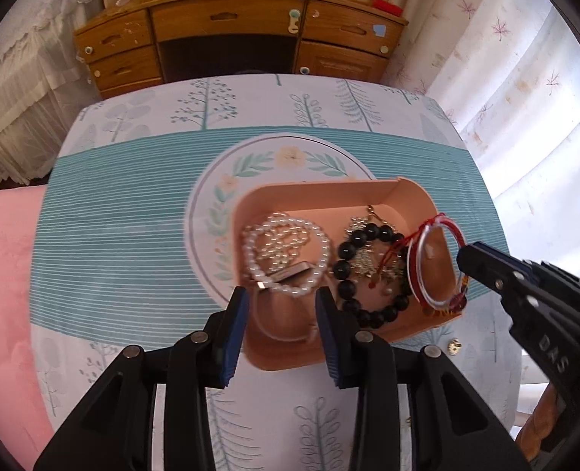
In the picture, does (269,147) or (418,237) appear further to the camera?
(269,147)

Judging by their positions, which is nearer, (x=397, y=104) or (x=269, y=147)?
(x=269, y=147)

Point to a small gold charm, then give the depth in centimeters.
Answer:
[455,346], 18.5 centimeters

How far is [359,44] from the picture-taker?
1.873ft

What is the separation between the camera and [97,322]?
152 millimetres

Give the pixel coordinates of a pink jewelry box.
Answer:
(320, 192)

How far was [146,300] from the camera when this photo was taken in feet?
0.557

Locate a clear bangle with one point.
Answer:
[433, 264]

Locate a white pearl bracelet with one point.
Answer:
(289,256)

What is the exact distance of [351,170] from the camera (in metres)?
0.243

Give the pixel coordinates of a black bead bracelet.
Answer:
(350, 249)

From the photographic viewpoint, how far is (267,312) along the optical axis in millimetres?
180

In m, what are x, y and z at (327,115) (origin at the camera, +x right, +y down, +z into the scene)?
(0.049, -0.154, 0.271)

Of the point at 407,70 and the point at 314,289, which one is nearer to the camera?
the point at 314,289

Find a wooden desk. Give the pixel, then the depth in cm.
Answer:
(232, 32), 52.5 cm

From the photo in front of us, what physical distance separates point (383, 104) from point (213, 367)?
382mm

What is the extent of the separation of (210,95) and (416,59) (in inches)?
25.88

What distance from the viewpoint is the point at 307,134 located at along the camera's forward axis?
0.253 metres

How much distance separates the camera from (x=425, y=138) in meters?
0.290

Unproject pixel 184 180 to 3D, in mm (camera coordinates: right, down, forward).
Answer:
(-106, -55, 213)

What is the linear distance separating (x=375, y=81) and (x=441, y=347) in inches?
35.81

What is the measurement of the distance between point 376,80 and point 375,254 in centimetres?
84.6

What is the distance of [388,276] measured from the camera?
19.7 centimetres
